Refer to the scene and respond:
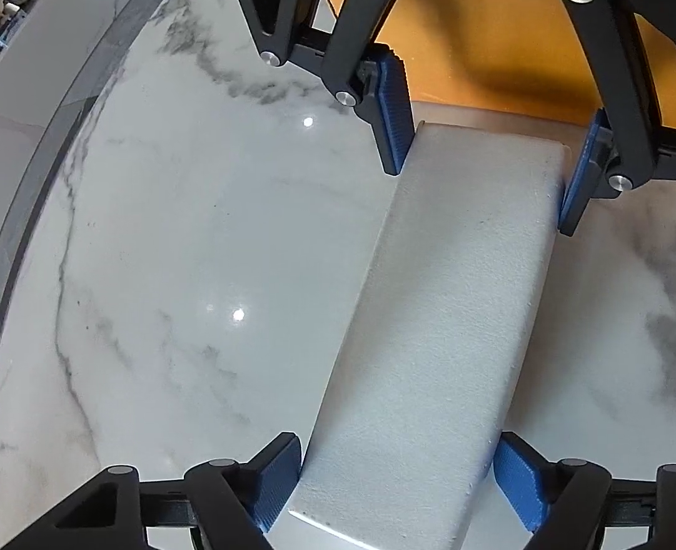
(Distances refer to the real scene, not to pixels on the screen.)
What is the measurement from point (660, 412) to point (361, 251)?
0.488 feet

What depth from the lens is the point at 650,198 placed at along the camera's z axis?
0.17 metres

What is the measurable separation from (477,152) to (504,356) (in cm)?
7.1

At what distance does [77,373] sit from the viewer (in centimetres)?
26.3

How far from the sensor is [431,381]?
13.0cm

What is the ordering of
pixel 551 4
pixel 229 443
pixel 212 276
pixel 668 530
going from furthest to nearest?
pixel 212 276, pixel 229 443, pixel 551 4, pixel 668 530

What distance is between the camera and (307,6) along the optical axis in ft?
0.42

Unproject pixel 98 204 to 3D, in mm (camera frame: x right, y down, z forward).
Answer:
(-179, -56, 308)

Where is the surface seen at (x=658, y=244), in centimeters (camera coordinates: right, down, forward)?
(13.6, -1.6, 16.4)

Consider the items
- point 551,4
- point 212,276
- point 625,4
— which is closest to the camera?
point 625,4

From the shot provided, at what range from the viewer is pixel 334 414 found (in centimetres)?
13.6

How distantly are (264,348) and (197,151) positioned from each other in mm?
143

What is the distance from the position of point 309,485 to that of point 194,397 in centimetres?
11.2

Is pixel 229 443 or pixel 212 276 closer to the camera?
pixel 229 443

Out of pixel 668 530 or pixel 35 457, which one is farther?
pixel 35 457

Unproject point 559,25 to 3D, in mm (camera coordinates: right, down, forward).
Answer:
(85, -103, 151)

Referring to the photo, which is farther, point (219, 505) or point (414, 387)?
point (414, 387)

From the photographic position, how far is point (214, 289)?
0.782 ft

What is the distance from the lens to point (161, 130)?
30.6 cm

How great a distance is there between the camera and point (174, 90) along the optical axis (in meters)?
0.32

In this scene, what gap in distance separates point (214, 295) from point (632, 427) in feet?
0.68

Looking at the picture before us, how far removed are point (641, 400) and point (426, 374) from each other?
95mm

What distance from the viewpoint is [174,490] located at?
0.285 ft
